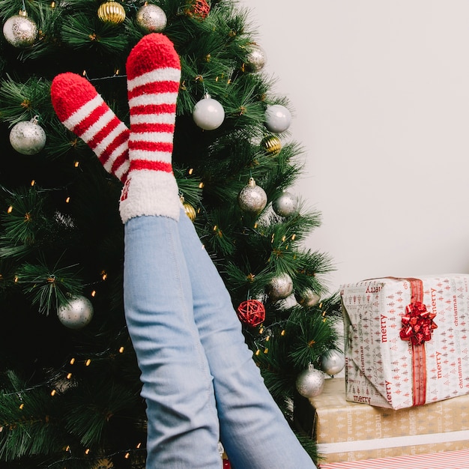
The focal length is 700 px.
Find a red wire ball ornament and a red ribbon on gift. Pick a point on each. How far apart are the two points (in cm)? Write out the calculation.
Red wire ball ornament: pixel (251, 312), depth ≈ 129.1 cm
Red ribbon on gift: pixel (417, 337), depth ≈ 131.7 cm
Offset in the image plane ≈ 31.7 cm
Depth offset = 131.7 - 129.1 = 2.6 cm
Distance = √(offset in the image plane² + depth offset²) = √(31.7² + 2.6²) = 31.8 cm
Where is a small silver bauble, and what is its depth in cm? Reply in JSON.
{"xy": [28, 137], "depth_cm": 115.8}
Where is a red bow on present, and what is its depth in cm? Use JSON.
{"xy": [417, 324], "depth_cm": 131.5}
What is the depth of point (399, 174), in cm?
172.5
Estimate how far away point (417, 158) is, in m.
1.73
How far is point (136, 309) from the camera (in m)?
1.03
